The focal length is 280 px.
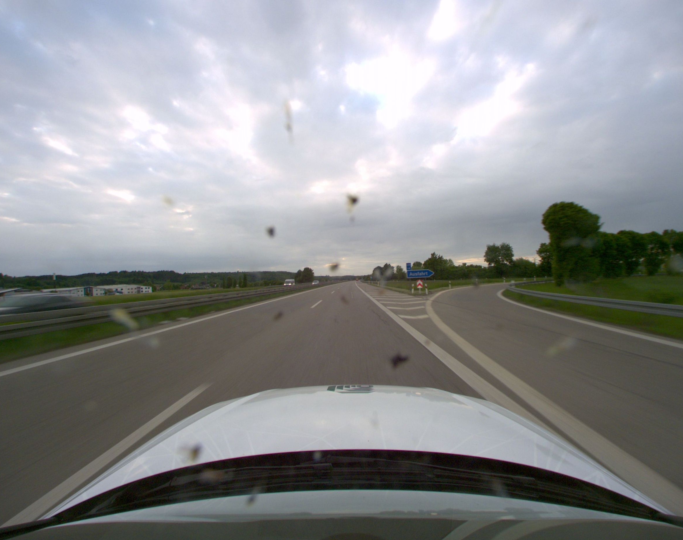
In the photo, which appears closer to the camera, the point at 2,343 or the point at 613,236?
the point at 2,343

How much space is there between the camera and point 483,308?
13.6 metres

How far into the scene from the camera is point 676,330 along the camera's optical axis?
22.8ft

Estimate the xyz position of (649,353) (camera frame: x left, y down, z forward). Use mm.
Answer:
(-5914, 1585, 5274)

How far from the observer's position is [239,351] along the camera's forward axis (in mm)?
6054

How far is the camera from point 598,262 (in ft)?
140

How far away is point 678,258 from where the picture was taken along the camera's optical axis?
5988 centimetres

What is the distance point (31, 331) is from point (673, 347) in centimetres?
1427

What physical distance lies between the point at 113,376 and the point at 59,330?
4920 mm

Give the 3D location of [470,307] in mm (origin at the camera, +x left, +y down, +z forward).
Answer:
(-6579, 1898, 14214)

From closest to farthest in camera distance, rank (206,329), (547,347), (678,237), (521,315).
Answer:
(547,347) < (206,329) < (521,315) < (678,237)

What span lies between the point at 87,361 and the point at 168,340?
1979 mm

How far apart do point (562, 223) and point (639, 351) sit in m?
36.3

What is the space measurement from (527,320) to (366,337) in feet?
20.9

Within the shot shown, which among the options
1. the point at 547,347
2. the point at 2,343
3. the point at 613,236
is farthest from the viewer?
the point at 613,236

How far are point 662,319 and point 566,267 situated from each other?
33653 mm

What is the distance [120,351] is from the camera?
652 cm

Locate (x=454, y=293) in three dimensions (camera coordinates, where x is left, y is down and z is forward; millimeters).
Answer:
(-11078, 2272, 27493)

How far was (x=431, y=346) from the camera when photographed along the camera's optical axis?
20.1ft

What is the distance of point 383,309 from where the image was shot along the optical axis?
1387 cm

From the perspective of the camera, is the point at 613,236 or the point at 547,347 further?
the point at 613,236

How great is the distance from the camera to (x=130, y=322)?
10.3 meters
